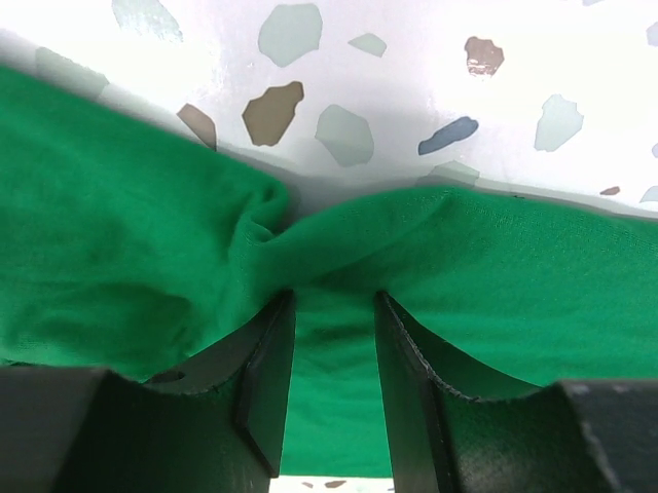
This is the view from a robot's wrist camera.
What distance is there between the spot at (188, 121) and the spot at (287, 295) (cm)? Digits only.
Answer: 6.1
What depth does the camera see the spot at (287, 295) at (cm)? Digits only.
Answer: 13.6
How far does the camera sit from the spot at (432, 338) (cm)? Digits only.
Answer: 9.9
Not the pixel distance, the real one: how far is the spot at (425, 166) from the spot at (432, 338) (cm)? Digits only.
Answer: 4.7
